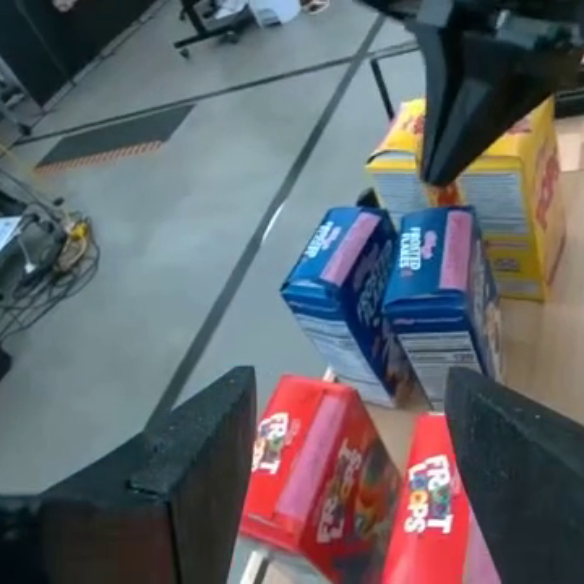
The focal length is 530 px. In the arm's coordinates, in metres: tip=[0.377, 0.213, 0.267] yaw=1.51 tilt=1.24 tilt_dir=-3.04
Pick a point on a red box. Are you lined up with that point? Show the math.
Red box: pixel (438, 549)
Spot straight below the gripper: (462, 562)
Error right in the image ~ -0.006 m
Error up in the image ~ 0.006 m
Image right, in the arm's axes = (cos(yaw), sin(yaw)) = (cos(1.51), sin(1.51)) = (0.061, 0.998)
Image up, in the arm's axes = (-sin(yaw), cos(yaw)) = (-0.998, 0.061)
Move = error right * image right + error up * image up = -0.006 * (0.061, 0.998) + 0.006 * (-0.998, 0.061) = (-0.006, -0.006) m
Target = tip + move = (0.377, 0.213) + (-0.006, -0.006) = (0.371, 0.207) m
Length of the move = sqrt((-0.006)**2 + (-0.006)**2) = 0.008 m
Lined up (within 0.02 m)? 0.008 < 0.02, so yes
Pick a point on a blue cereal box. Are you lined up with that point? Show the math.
Blue cereal box: pixel (334, 286)
Spot straight below the gripper: (462, 562)
Error right in the image ~ -0.034 m
Error up in the image ~ 0.146 m
Image right, in the arm's axes = (cos(yaw), sin(yaw)) = (cos(1.51), sin(1.51)) = (0.061, 0.998)
Image up, in the arm's axes = (-sin(yaw), cos(yaw)) = (-0.998, 0.061)
Move = error right * image right + error up * image up = -0.034 * (0.061, 0.998) + 0.146 * (-0.998, 0.061) = (-0.148, -0.025) m
Target = tip + move = (0.377, 0.213) + (-0.148, -0.025) = (0.229, 0.188) m
Length of the move = sqrt((-0.148)**2 + (-0.025)**2) = 0.150 m
Lined up (within 0.02 m)? 0.150 >= 0.02, so no
